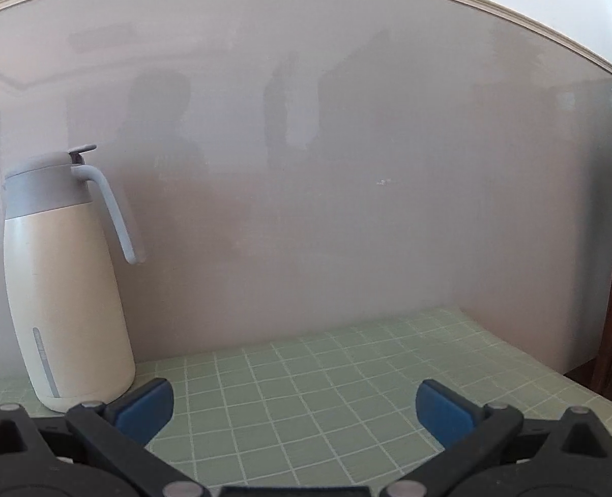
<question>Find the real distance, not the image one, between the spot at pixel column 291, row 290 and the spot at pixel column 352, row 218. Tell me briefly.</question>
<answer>13.0 cm</answer>
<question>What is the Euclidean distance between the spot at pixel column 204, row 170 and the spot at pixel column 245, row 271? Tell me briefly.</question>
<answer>14.1 cm</answer>
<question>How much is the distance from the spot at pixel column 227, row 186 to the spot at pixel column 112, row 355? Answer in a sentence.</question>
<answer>I'd say 24.5 cm.</answer>
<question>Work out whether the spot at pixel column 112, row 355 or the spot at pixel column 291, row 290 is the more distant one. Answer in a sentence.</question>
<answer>It's the spot at pixel column 291, row 290.</answer>
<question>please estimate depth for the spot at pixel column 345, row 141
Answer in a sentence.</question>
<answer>It's 50.4 cm away.</answer>
